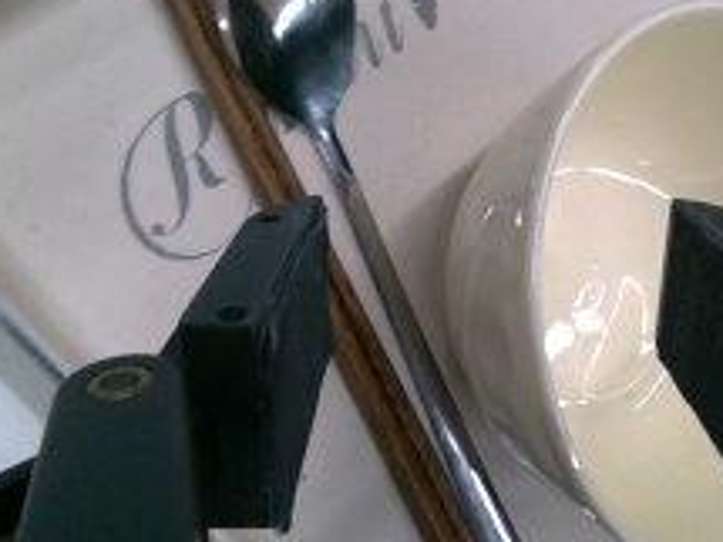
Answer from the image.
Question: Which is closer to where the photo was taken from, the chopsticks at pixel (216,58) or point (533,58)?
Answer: The chopsticks at pixel (216,58).

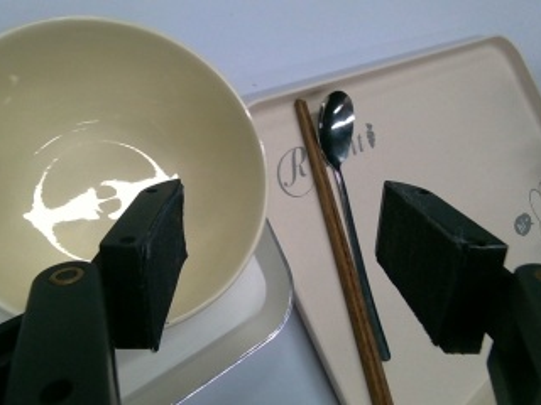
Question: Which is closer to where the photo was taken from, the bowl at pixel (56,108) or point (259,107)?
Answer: The bowl at pixel (56,108).

